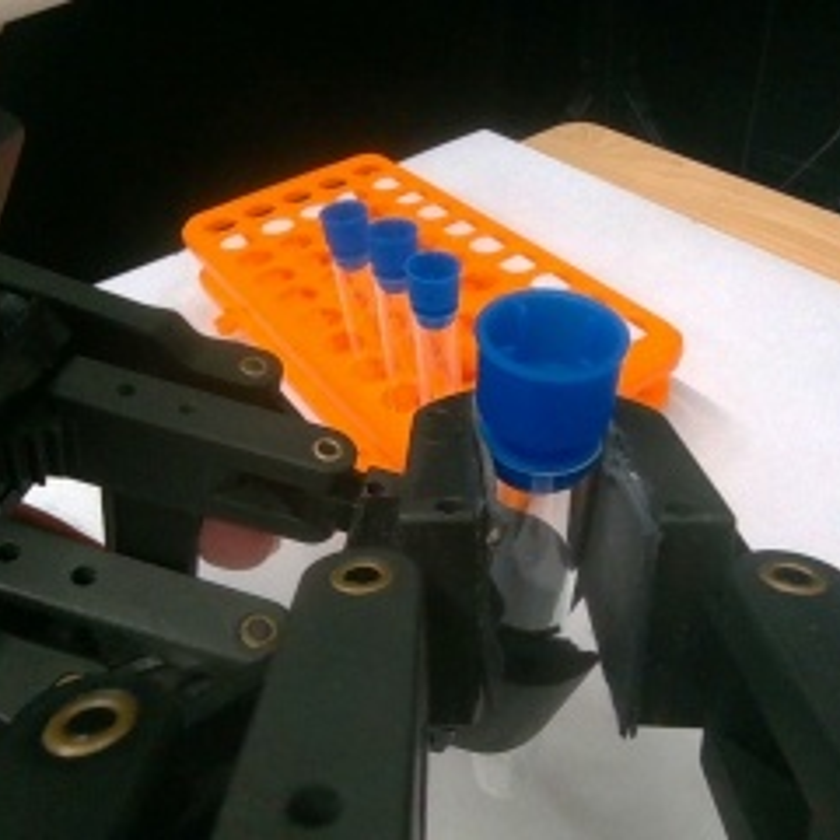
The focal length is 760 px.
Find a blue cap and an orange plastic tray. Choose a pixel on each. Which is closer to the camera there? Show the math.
Blue cap: pixel (554, 337), depth ~ 7.3 cm
Orange plastic tray: pixel (253, 236), depth ~ 38.1 cm
Compare the depths: 7.3 < 38.1
Answer: blue cap
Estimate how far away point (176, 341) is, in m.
0.134
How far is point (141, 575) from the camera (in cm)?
9.9
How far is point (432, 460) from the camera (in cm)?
8.3
